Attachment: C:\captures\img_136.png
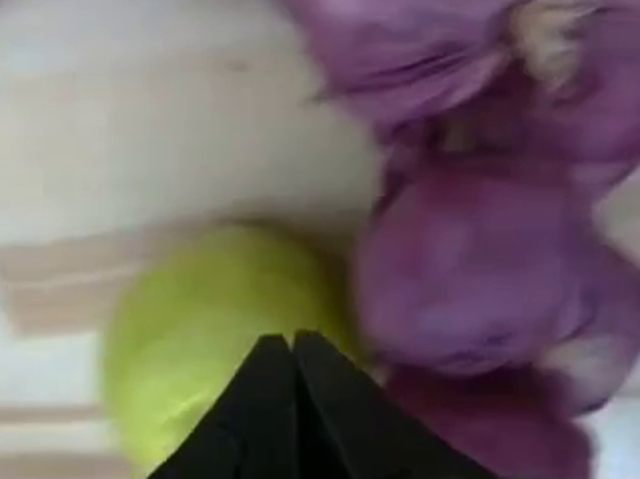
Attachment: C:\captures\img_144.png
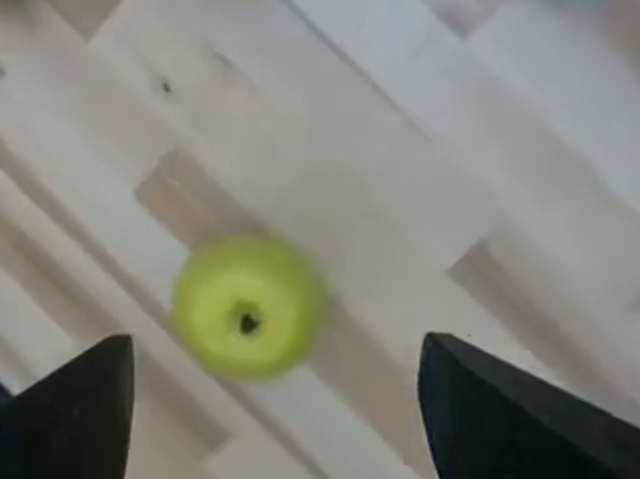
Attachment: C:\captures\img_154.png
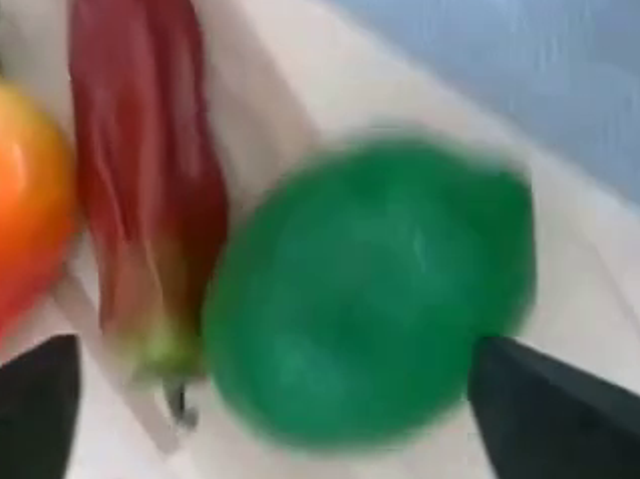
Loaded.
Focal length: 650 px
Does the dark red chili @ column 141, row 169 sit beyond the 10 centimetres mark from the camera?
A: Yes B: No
A
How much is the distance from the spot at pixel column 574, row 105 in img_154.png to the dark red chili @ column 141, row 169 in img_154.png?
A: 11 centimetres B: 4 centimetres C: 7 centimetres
A
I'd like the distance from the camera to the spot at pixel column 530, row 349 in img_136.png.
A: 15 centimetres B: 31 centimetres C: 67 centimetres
A
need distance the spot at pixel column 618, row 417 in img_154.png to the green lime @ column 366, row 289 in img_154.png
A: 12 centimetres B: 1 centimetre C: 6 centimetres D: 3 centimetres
C
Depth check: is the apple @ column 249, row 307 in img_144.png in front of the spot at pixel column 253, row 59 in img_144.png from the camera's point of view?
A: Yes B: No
A
